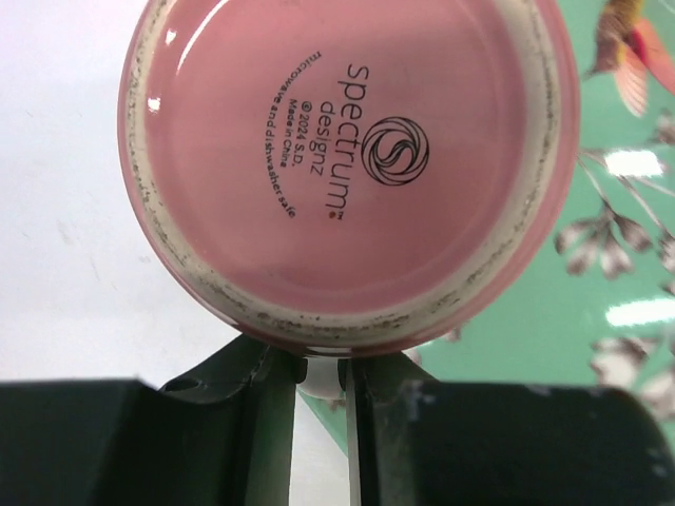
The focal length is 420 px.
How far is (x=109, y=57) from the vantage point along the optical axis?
0.186 m

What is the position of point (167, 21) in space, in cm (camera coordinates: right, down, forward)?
(-3.4, -4.7, 8.2)

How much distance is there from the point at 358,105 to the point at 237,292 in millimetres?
44

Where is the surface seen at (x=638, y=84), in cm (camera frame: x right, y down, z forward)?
(13.5, -7.7, 18.3)

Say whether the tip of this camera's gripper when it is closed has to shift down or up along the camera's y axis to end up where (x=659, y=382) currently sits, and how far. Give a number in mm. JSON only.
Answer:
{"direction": "down", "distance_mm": 46}

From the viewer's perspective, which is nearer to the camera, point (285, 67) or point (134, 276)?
point (285, 67)

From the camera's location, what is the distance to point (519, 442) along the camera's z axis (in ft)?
0.103

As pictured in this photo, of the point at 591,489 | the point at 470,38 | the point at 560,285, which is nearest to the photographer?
the point at 591,489

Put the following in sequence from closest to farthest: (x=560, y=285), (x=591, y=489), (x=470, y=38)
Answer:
(x=591, y=489) < (x=470, y=38) < (x=560, y=285)

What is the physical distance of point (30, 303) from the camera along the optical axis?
0.680 feet

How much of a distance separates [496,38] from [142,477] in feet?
0.276

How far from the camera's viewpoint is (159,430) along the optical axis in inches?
1.27

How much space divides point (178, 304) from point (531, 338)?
0.578 feet

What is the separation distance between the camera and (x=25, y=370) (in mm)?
214

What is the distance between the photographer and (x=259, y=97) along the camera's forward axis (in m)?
0.081

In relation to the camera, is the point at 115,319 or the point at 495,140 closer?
the point at 495,140

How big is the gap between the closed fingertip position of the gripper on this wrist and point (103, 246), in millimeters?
122

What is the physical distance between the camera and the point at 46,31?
0.184 m

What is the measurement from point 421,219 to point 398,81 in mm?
26

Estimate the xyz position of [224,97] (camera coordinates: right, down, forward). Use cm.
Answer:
(-2.2, -3.2, 8.2)

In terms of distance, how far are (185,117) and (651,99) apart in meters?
0.204

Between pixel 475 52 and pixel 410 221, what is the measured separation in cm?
3.3

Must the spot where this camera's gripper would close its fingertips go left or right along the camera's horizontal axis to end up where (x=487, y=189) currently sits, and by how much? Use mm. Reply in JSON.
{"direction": "right", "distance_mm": 34}

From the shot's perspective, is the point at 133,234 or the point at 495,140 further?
the point at 133,234

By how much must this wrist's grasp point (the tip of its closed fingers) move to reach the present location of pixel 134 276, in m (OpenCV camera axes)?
(-0.094, -0.008, 0.055)

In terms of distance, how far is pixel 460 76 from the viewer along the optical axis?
7.6 cm

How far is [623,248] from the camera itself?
0.642ft
